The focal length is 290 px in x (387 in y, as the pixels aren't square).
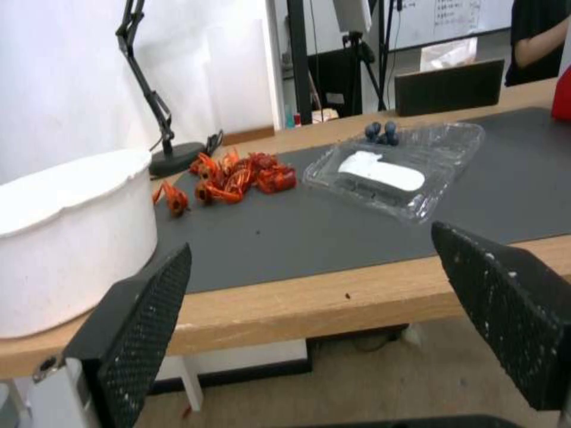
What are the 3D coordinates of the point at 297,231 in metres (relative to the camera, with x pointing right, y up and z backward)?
(0.016, -0.012, -0.361)

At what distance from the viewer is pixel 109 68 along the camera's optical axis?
806mm

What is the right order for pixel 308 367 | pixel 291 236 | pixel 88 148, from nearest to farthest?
pixel 291 236, pixel 88 148, pixel 308 367

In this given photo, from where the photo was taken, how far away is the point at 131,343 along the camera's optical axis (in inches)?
2.93

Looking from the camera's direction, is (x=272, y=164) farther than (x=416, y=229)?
Yes

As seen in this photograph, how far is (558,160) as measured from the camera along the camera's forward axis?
39.8 cm

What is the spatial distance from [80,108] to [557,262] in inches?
41.76

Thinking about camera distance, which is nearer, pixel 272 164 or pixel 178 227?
pixel 178 227

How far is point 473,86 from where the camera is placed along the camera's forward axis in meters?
0.696

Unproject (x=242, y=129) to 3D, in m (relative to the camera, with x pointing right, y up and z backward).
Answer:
(-0.124, 0.197, -0.837)

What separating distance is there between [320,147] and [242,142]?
0.893ft

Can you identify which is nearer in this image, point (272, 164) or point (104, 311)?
point (104, 311)

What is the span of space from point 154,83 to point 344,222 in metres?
0.716

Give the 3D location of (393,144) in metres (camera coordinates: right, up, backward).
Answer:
(0.197, 0.103, -0.523)

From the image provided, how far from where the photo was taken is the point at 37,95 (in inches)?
32.27

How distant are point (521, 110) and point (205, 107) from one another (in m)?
0.786

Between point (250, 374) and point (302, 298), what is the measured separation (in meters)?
1.016

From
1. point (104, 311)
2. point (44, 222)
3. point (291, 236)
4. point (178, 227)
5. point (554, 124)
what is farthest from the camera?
point (554, 124)

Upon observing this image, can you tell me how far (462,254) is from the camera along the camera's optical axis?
9.9 centimetres

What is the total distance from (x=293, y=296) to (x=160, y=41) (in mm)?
764

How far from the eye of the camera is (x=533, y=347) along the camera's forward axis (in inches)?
2.77

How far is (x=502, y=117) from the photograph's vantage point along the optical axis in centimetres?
59.6

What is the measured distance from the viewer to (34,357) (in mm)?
267
